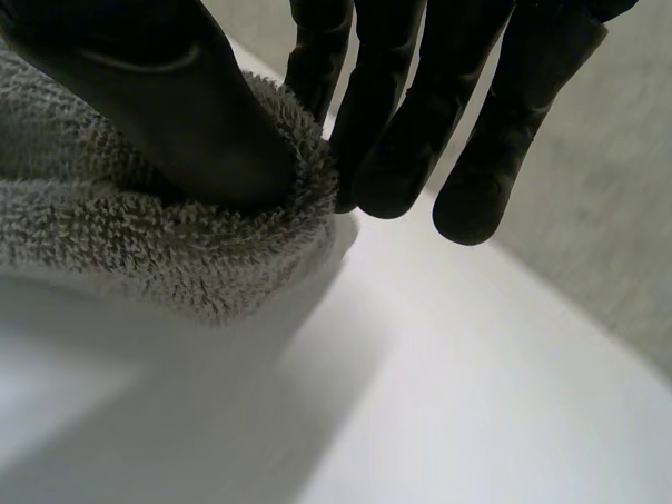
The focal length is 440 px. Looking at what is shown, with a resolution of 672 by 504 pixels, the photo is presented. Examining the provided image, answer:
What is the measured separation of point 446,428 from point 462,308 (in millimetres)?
145

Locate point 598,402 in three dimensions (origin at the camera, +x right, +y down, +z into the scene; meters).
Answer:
(0.240, 0.138, 0.406)

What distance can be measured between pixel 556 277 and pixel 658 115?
0.788ft

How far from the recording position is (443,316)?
37.3 cm

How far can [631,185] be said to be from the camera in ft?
1.87

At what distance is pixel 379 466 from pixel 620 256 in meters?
0.53

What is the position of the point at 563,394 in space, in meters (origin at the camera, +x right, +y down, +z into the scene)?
(0.195, 0.122, 0.379)

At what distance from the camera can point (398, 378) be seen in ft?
0.94

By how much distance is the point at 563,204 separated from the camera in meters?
0.61

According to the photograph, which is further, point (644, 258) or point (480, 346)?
point (644, 258)

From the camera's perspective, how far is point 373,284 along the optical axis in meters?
0.35

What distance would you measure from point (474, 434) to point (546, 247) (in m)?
0.42

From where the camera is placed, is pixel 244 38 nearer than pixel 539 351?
No

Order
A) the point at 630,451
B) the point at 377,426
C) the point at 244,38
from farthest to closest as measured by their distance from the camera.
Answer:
the point at 244,38, the point at 630,451, the point at 377,426

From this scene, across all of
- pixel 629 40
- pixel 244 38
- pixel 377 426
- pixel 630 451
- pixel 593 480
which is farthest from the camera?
pixel 244 38

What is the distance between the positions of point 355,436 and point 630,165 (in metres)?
0.54

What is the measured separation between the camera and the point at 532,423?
0.32 metres

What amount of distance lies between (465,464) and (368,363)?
0.08 metres

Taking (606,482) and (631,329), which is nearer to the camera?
(606,482)

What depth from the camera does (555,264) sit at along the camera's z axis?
24.87 inches

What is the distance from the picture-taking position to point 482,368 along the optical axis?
344mm

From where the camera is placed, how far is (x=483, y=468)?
10.50 inches

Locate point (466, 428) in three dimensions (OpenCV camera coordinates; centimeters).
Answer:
(8.4, 11.4, 28.4)
